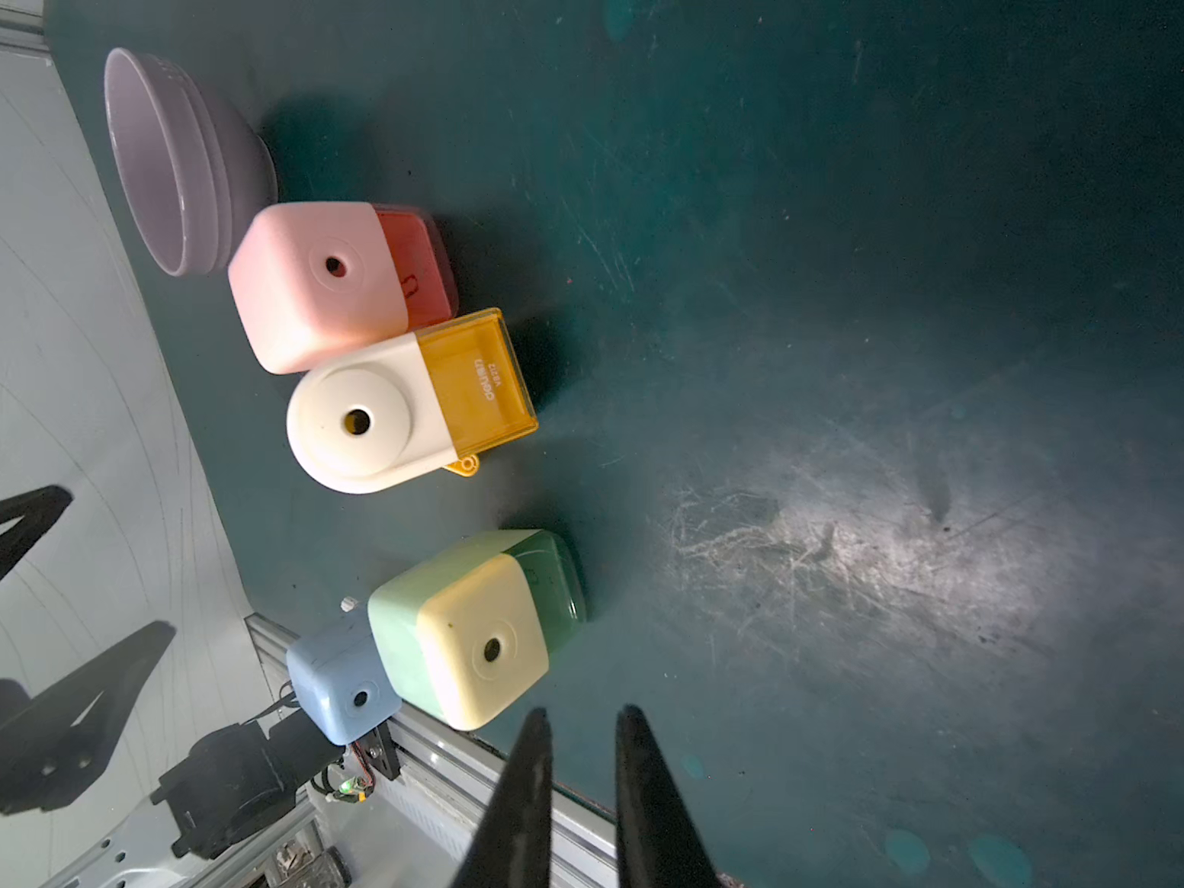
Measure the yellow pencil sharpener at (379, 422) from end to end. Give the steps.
Actual size ~ 8.4 cm
Endpoints: (292, 451), (522, 377)
Apparent size = sqrt((522 - 292)**2 + (451 - 377)**2) = 242 px
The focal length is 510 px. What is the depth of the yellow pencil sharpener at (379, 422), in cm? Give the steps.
Distance from the camera = focal length * actual size / apparent size = 510 * 8.4 / 242 = 17.7 cm
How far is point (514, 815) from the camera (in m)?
0.068
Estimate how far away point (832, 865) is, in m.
0.200
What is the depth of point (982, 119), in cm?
12.0
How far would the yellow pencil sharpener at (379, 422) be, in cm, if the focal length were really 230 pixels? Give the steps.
Distance from the camera = focal length * actual size / apparent size = 230 * 8.4 / 242 = 8.0 cm
